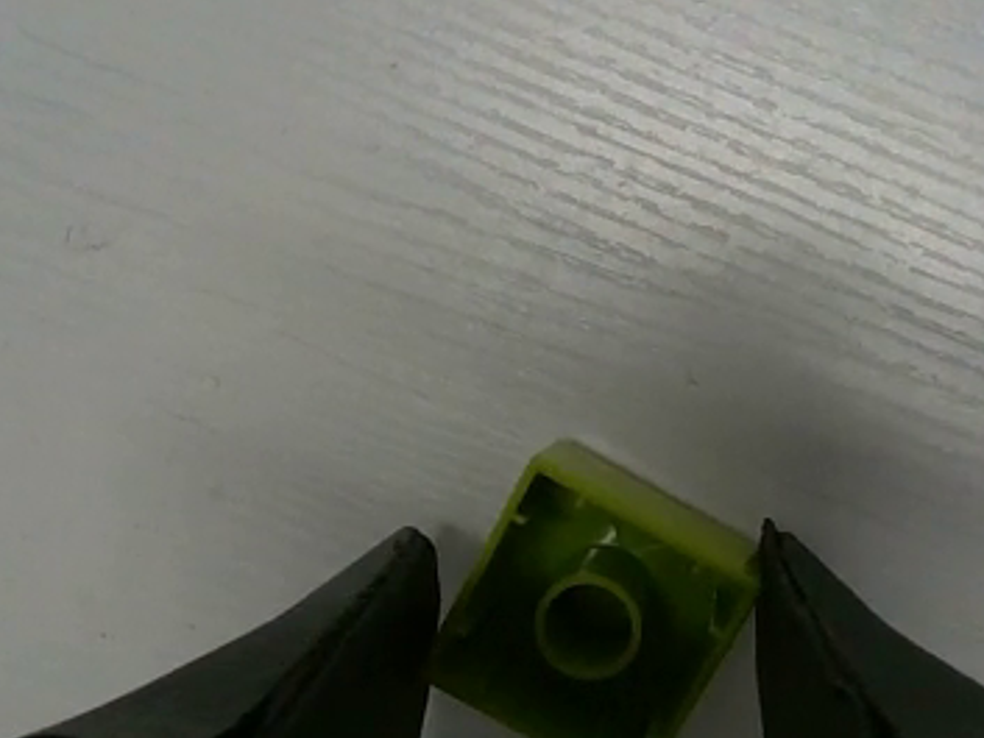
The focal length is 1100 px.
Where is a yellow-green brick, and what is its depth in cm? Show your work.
Pixel: (592, 650)
Edge pixels: (482, 551), (709, 677)
Apparent size = √((709 - 482)² + (677 - 551)²) = 260 px
True size ≈ 3.1 cm
Distance = focal length · true size / apparent size = 1100 · 3.1 / 260 = 13.1 cm
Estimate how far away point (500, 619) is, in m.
0.14
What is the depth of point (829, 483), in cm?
15.0
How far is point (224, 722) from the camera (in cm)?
8.2
